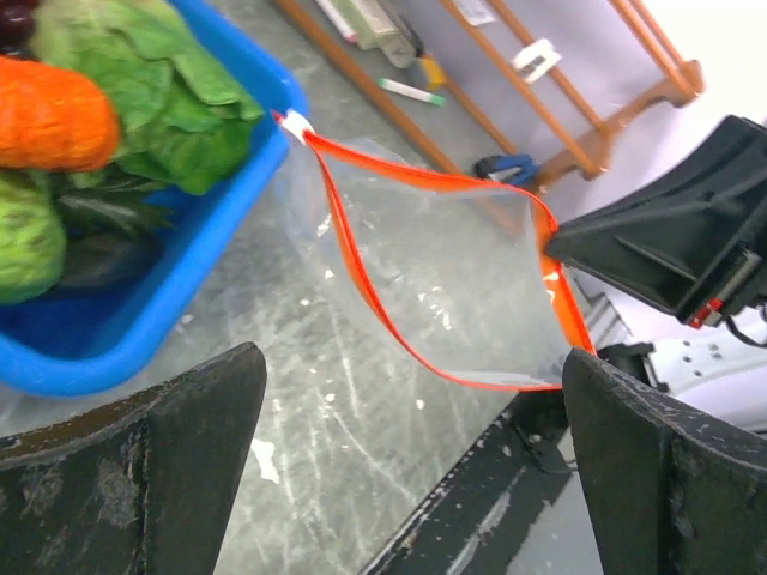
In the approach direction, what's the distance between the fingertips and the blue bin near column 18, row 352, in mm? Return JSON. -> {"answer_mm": 44}
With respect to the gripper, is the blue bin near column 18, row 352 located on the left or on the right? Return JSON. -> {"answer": "left"}
